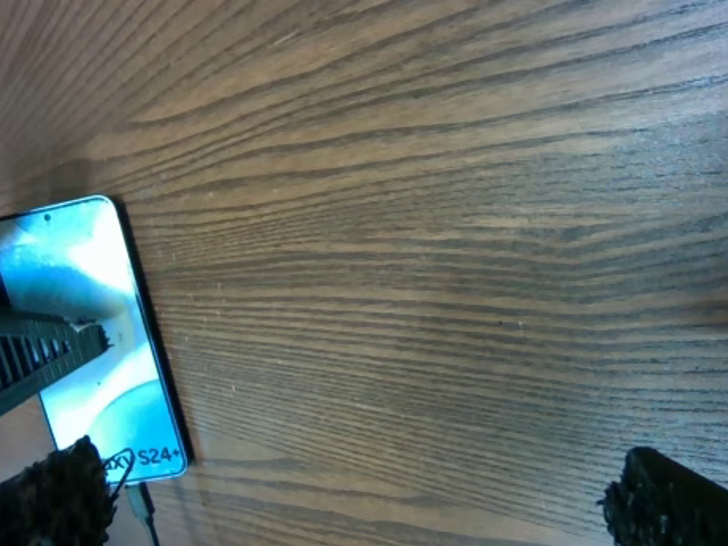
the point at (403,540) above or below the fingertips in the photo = below
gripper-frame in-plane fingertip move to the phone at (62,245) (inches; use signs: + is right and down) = (-6.5, 0.9)
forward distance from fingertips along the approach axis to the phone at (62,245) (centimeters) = 18.1
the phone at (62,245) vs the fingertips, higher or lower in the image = higher
